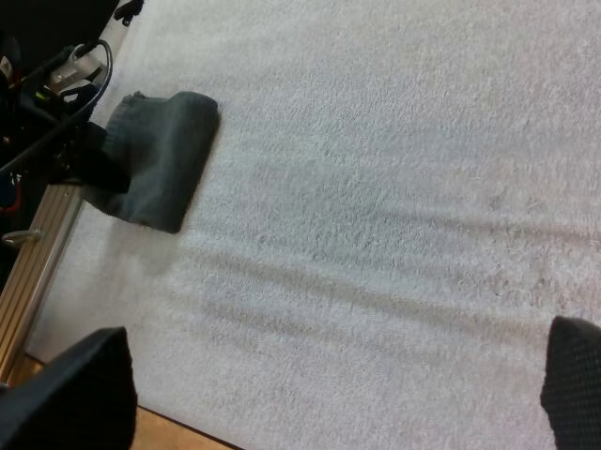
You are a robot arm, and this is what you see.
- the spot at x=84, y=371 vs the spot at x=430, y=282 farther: The spot at x=430, y=282
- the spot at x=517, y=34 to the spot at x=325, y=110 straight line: 169mm
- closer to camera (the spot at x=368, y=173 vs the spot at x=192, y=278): The spot at x=368, y=173
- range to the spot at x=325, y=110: 513mm
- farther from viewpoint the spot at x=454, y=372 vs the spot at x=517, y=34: The spot at x=517, y=34
